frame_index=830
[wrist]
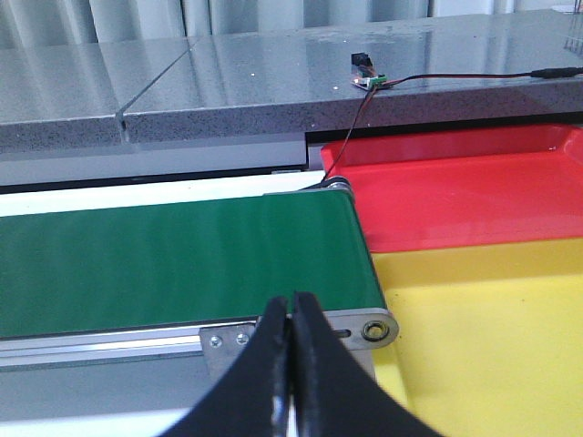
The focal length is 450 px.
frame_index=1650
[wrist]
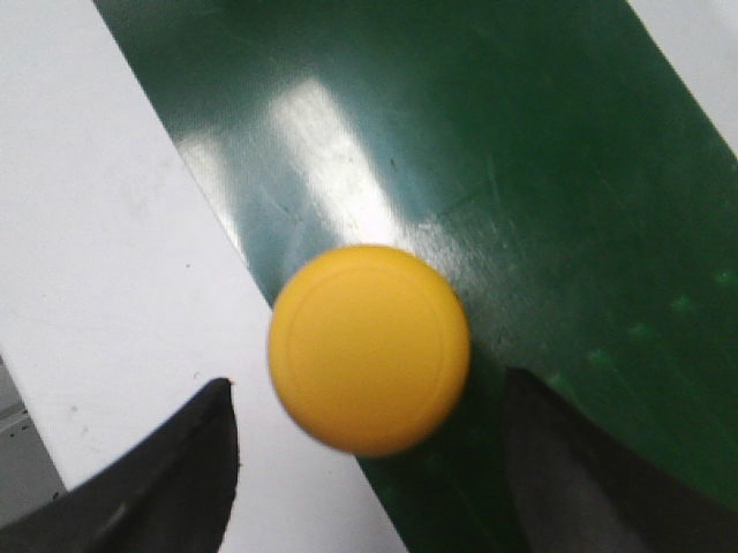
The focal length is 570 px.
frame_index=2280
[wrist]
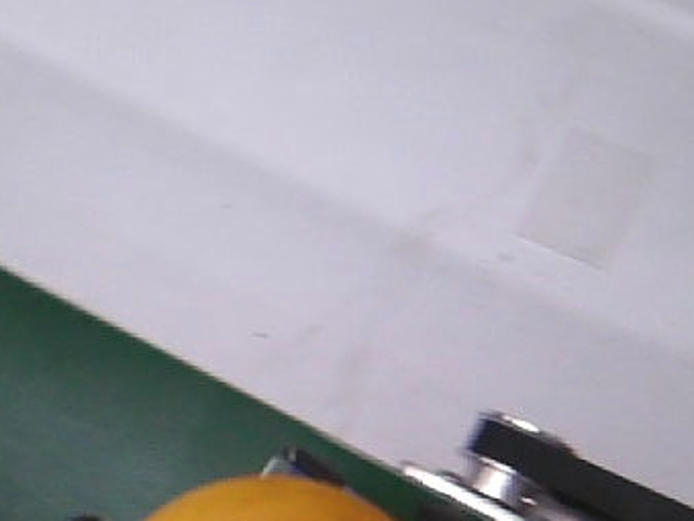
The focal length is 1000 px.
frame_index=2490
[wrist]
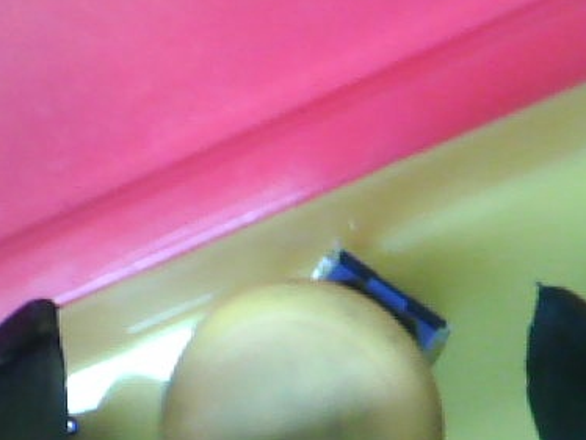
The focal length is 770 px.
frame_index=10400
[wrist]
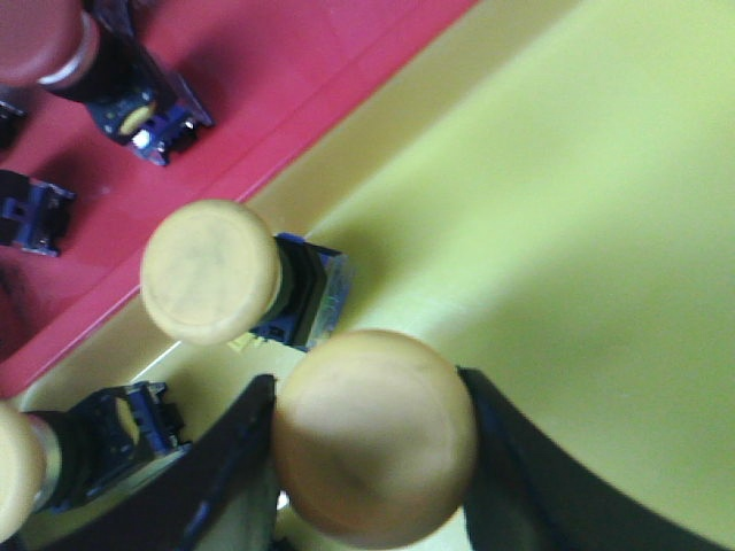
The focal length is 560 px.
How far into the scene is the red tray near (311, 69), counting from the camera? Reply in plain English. I'd estimate 23.2 cm.
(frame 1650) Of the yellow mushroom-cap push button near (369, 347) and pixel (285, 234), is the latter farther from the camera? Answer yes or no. yes
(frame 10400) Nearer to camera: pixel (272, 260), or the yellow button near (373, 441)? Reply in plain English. The nearer one is the yellow button near (373, 441).
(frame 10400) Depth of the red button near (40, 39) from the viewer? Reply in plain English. The depth is 17.2 cm.
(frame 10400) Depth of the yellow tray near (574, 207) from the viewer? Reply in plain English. About 19.7 cm.
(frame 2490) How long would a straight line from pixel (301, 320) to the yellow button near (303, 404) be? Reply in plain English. It comes to 1.1 cm.
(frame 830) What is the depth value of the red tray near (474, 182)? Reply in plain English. Roughly 52.8 cm.
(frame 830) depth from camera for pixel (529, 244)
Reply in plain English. It's 36.3 cm away.
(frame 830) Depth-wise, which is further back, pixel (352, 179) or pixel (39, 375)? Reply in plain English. I'd go with pixel (352, 179).
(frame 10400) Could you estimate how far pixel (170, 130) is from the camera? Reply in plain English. About 22.6 cm.
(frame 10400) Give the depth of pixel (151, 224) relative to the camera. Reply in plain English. 24.0 cm.
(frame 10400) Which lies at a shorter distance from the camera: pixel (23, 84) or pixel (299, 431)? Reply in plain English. Closer: pixel (299, 431)
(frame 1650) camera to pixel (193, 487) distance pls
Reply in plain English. Looks like 8.9 cm.
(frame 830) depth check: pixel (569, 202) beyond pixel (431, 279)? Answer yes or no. yes
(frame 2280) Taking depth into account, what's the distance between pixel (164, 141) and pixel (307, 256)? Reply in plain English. Around 6.3 cm, point to point.
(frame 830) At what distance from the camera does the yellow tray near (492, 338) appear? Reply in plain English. It's roughly 31.9 cm from the lens.
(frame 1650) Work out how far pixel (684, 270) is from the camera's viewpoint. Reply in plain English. 17.4 cm.
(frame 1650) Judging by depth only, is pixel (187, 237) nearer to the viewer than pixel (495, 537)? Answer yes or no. no
